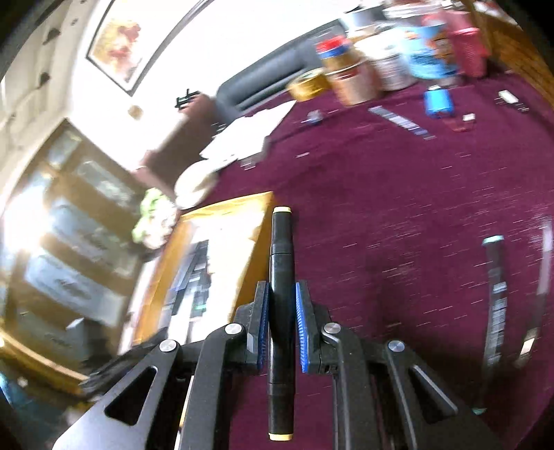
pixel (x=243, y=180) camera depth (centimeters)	41.9
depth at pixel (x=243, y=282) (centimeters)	22.7
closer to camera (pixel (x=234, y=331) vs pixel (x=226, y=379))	pixel (x=226, y=379)
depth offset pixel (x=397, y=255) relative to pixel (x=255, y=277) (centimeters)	-6.4
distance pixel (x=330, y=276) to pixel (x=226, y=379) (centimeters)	16.9
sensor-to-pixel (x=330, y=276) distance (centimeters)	20.8
